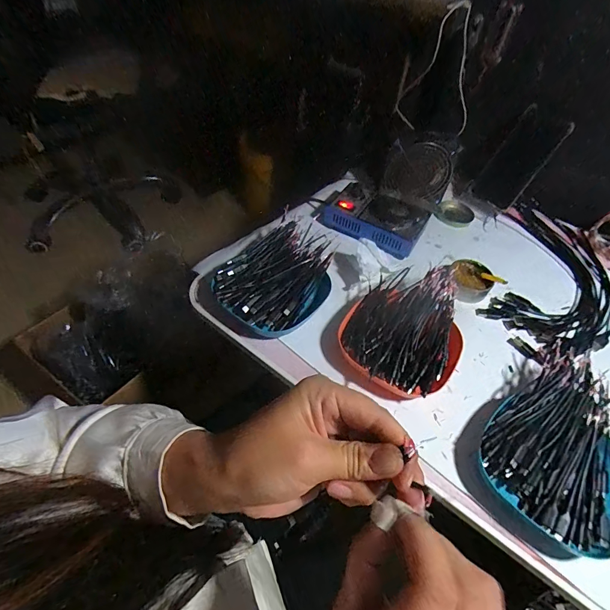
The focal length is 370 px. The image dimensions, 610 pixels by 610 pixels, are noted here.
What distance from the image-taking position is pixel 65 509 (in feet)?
0.736

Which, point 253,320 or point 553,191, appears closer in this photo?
point 253,320

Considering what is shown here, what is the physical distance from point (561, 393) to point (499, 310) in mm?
156

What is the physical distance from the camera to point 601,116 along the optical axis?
578 millimetres

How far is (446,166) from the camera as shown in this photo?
634 mm

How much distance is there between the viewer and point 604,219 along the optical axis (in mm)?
629

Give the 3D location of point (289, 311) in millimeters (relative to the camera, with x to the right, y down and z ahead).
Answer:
(-20, 8, 473)

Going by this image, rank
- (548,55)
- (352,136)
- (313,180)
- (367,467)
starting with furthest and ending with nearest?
(313,180) → (352,136) → (548,55) → (367,467)

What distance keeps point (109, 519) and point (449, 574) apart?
205mm

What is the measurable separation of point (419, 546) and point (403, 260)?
45.2 centimetres

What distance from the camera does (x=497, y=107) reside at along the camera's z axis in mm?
655

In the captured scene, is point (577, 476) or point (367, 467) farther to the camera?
point (577, 476)

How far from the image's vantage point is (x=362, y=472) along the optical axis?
8.20 inches

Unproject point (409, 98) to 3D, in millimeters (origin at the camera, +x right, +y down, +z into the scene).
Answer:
(207, -407, 733)

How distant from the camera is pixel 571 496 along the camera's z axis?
0.350 meters

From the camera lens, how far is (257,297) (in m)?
0.470

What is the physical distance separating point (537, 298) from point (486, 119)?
34.8 cm

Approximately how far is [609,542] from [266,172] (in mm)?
882

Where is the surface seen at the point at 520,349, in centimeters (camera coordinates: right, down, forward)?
(28.4, 5.9, 48.9)

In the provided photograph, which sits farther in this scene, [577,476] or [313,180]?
[313,180]

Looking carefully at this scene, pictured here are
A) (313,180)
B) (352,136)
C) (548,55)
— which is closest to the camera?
(548,55)

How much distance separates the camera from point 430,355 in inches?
17.15

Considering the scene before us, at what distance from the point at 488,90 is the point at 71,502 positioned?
31.83 inches
